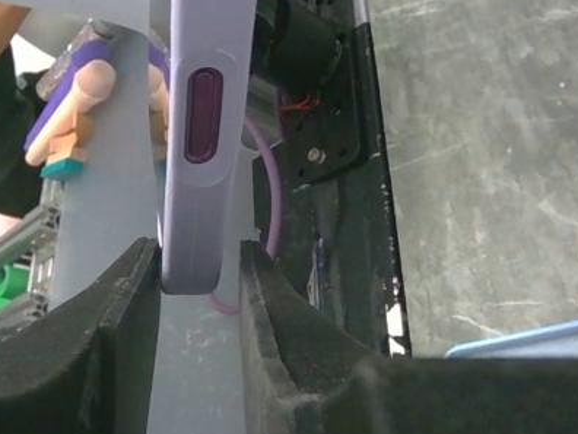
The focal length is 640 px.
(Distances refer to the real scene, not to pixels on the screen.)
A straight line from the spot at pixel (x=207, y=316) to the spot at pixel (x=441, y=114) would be ten inches long.
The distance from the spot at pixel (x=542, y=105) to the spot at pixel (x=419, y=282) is five inches.
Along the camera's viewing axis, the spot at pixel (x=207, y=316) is twenty-one inches out.
